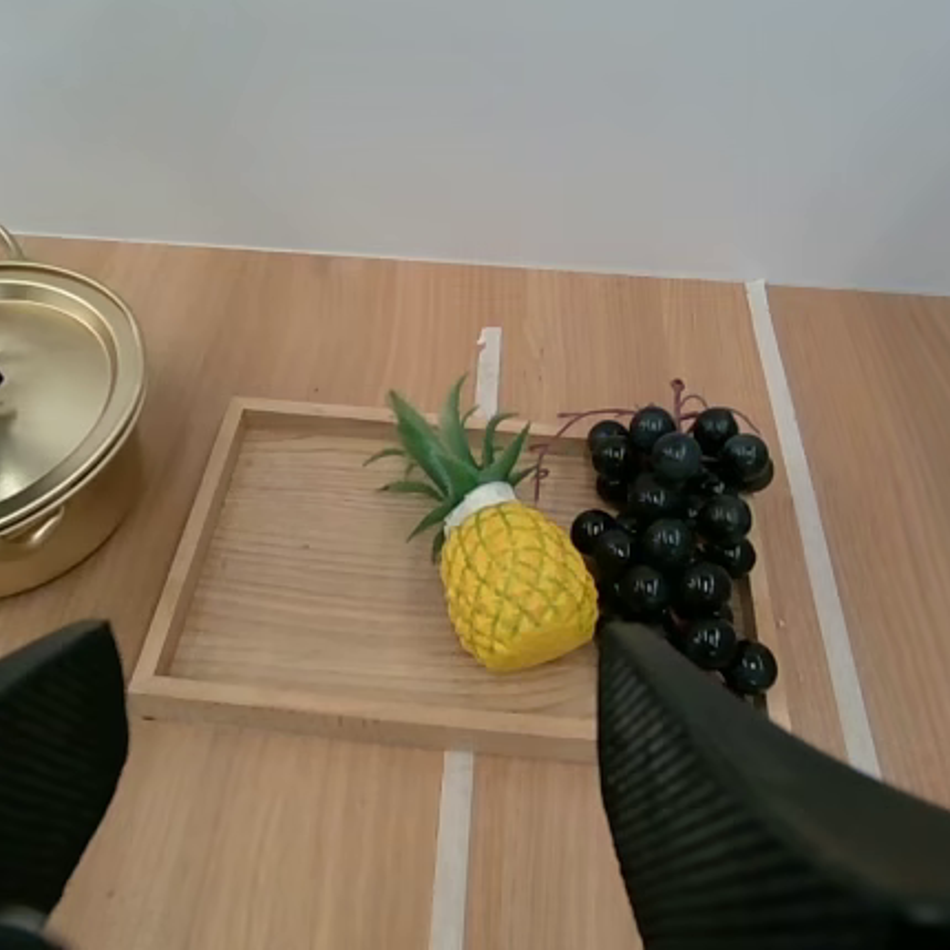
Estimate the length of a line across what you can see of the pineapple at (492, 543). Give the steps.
True size ≈ 11.5 cm
Edges: (440, 422), (543, 662)
Apparent size = √((543 - 440)² + (662 - 422)²) = 261 px
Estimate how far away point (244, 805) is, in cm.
33.3
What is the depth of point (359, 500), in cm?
41.7
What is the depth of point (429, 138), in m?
0.483
